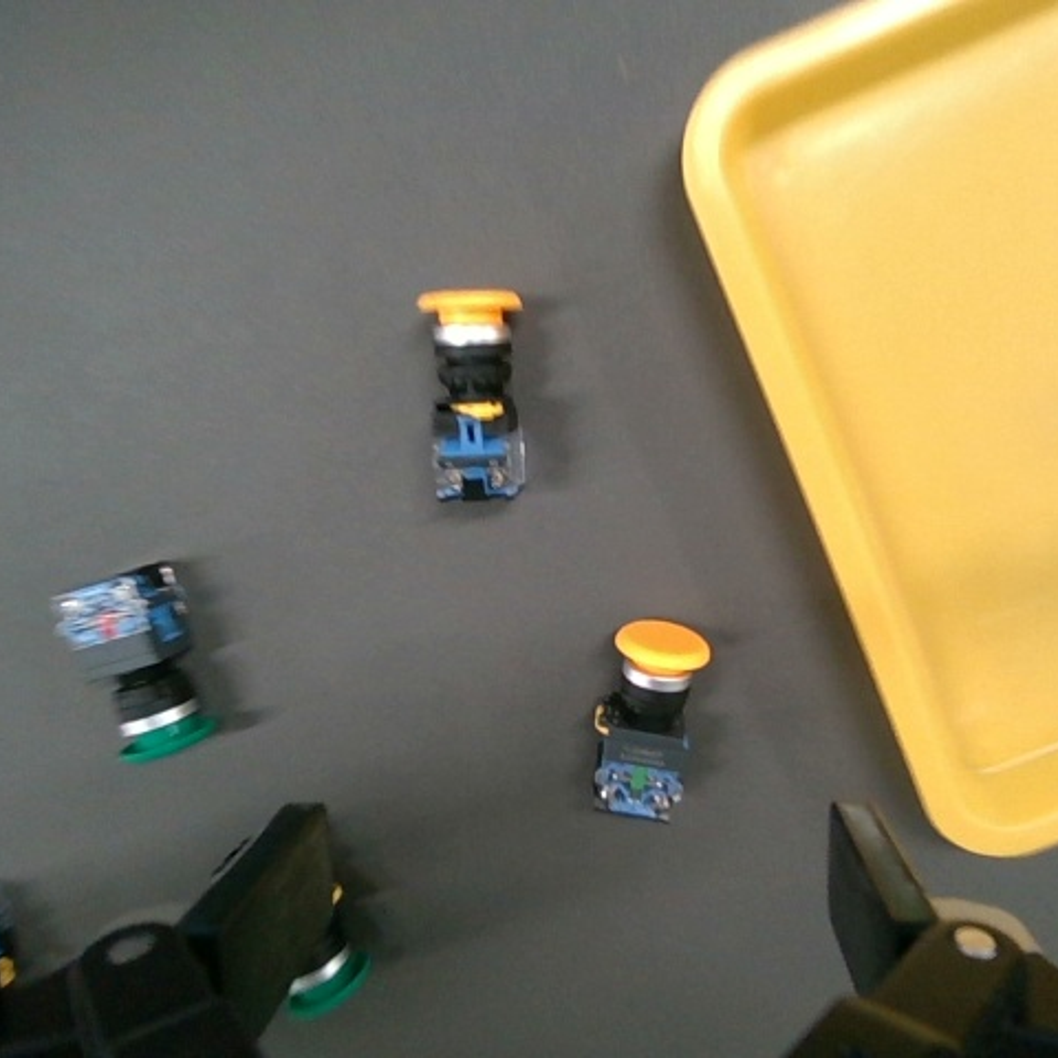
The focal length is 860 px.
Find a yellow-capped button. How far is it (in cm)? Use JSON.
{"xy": [664, 649], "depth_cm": 34.7}
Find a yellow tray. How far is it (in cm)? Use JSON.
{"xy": [1012, 230], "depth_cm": 33.0}
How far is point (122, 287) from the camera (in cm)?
34.1
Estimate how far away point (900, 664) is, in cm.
33.8
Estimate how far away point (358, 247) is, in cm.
33.7
